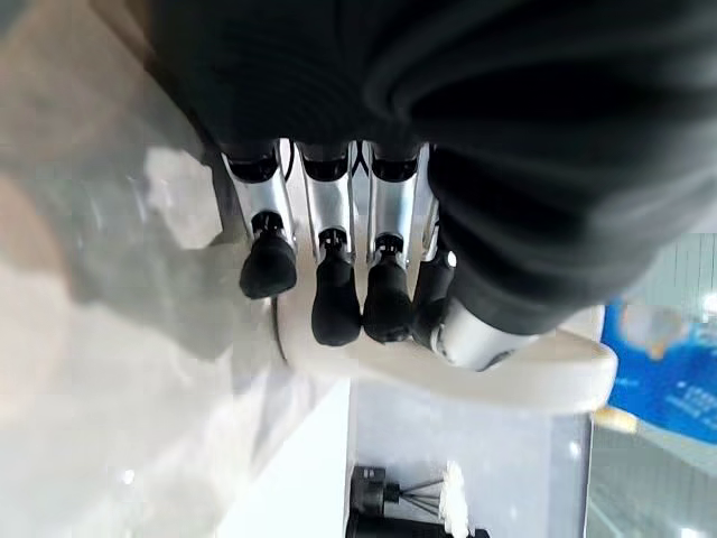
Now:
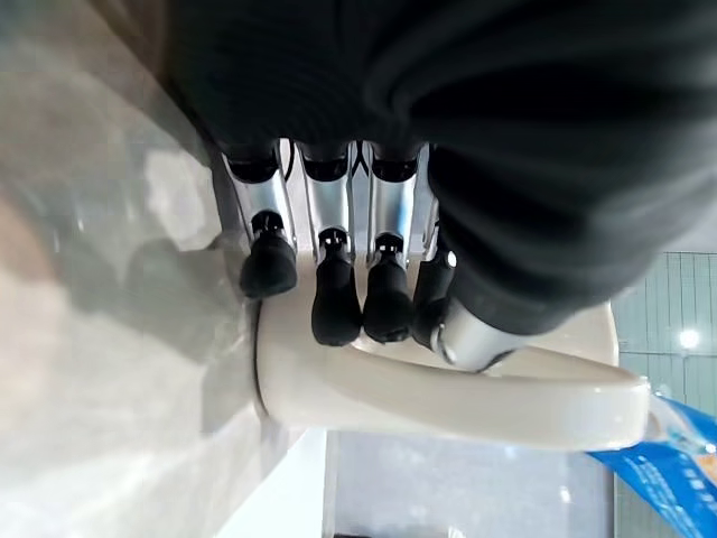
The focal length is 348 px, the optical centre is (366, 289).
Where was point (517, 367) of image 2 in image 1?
hidden
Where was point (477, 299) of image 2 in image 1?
on the gripper
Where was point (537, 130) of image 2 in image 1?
on the gripper
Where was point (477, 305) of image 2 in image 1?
on the gripper
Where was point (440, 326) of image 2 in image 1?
on the gripper
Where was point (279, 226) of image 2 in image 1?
on the gripper
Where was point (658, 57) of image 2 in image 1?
on the gripper
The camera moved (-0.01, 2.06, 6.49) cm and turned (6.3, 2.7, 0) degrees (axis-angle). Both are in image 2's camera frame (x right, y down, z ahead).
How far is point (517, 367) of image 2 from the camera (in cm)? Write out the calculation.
Match in image 1: hidden, so can't triangulate
Depth ≈ 15.5 cm
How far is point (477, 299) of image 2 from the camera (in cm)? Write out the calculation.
Match in image 1: it moves with the camera, so can't triangulate
Depth ≈ 8.1 cm
